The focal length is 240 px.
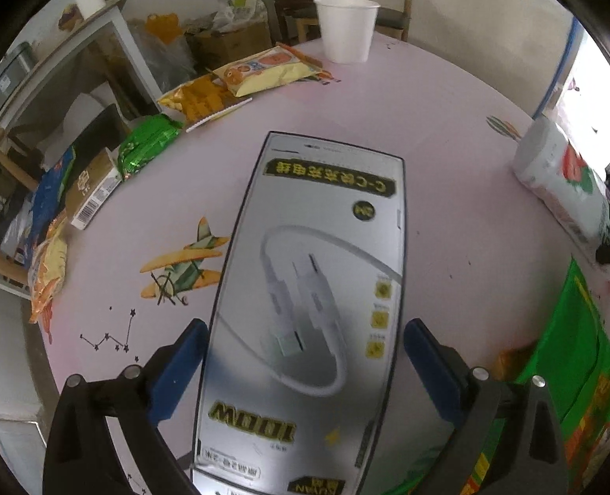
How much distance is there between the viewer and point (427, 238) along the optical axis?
131mm

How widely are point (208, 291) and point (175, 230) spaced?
0.054 metres

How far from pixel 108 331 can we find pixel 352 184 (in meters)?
0.189

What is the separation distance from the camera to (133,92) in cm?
88.4

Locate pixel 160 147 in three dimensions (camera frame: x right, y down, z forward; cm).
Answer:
(-13.2, -9.4, 18.0)

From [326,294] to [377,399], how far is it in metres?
0.050

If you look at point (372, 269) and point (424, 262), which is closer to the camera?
point (372, 269)

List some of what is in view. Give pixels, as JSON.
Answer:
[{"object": "silver charging-cable box", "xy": [307, 306]}]

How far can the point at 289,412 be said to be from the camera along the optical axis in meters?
0.080

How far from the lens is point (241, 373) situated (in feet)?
0.282

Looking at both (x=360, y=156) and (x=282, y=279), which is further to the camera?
(x=360, y=156)

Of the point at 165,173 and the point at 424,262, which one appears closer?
the point at 424,262

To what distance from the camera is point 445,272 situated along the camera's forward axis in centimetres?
12.2

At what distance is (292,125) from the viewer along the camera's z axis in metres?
0.179

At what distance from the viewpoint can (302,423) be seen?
7.8 centimetres

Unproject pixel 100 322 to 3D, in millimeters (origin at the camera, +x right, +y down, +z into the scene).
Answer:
(-156, 55, 128)

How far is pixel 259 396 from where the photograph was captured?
82mm

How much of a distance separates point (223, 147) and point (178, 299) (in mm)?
122
